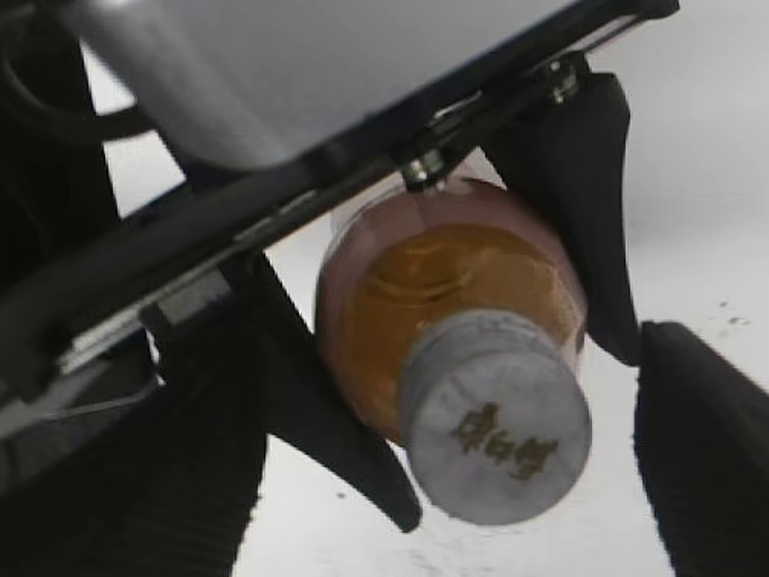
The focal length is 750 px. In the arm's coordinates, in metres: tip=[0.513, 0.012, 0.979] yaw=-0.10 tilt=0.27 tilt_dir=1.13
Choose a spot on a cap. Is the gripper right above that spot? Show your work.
Cap: pixel (498, 415)
Spot straight below the gripper: (457, 383)
Offset right in the picture ≈ 0.005 m
Offset up in the picture ≈ 0.000 m
Picture right, in the arm's axes = (cos(yaw), sin(yaw)) = (cos(-0.10), sin(-0.10)) = (0.995, -0.100)
Picture up, in the arm's axes = (-sin(yaw), cos(yaw)) = (0.100, 0.995)
Move = offset right × picture right + offset up × picture up = 0.005 × (0.995, -0.100) + 0.000 × (0.100, 0.995) = (0.005, -0.001) m
Target = tip + move = (0.513, 0.012) + (0.005, -0.001) = (0.518, 0.011) m
Length of the move = √(0.005² + (-0.001)²) = 0.005 m
Lined up (within 0.02 m)? 0.005 < 0.02, so yes
